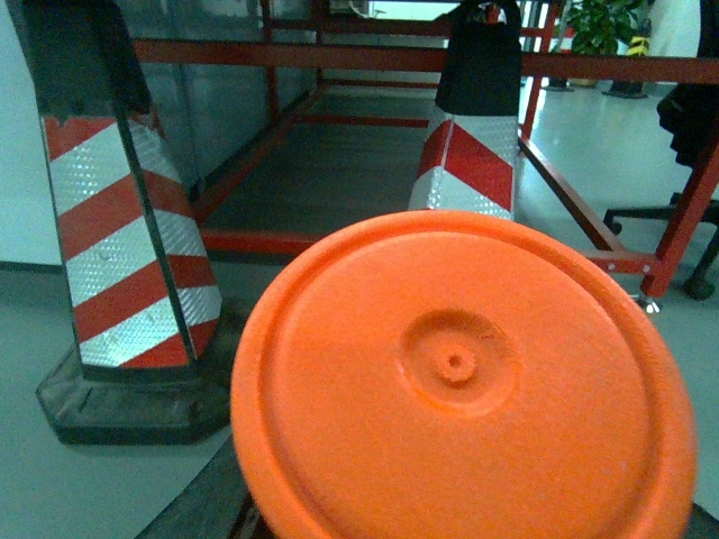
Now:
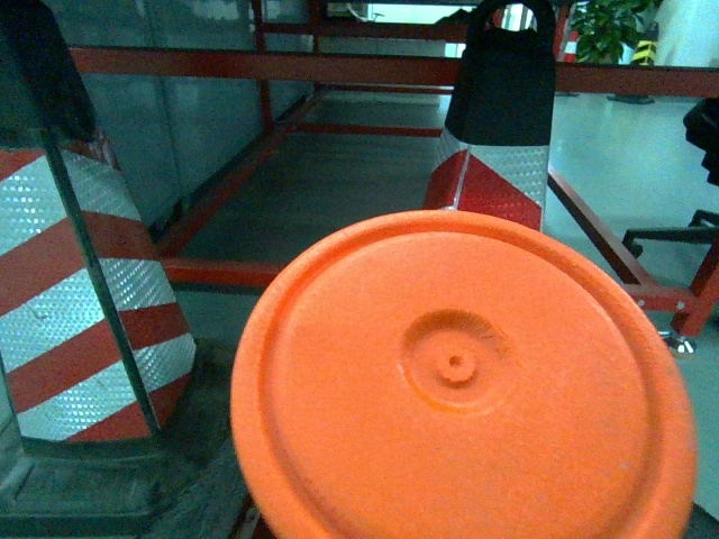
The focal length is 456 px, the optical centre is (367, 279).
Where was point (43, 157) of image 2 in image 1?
[115, 124]
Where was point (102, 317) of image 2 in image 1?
[154, 258]
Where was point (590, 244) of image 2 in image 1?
[571, 219]
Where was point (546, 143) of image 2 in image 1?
[515, 114]
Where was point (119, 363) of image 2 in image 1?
[166, 298]
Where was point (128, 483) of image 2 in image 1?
[171, 402]
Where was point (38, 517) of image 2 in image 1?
[100, 426]
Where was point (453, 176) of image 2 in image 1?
[440, 143]
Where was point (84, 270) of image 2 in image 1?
[142, 217]
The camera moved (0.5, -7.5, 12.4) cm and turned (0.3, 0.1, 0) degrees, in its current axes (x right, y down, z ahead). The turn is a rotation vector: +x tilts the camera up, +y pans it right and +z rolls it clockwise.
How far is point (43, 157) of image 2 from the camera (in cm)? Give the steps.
In image 1: (115, 124)
Lens distortion: small
With the camera's turn undone = (115, 124) rotated by (-0.3, -0.1, 0) degrees = (114, 127)
Shift in x = 114 − 43 = 71 px
Pixels from centre = 114 − 367 = -253 px
Depth = (focal length × move right − pixels from centre × move ahead) ÷ shift = (456 × 0.5 − (-253) × 12.4) ÷ 71 = (228 − (-3137.2)) ÷ 71 = 3365.2 ÷ 71 = 47.4 cm
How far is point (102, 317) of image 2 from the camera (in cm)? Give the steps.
In image 1: (154, 258)
Lens distortion: small
With the camera's turn undone = (154, 258) rotated by (-0.3, -0.1, 0) degrees = (153, 260)
Shift in y = 260 − 317 = -57 px
Pixels from centre = 260 − 279 = -19 px
Depth = (focal length × move down − pixels from centre × move ahead) ÷ shift = (456 × (-7.5) − (-19) × 12.4) ÷ (-57) = (-3420 − (-235.6)) ÷ (-57) = -3184.4 ÷ (-57) = 55.9 cm
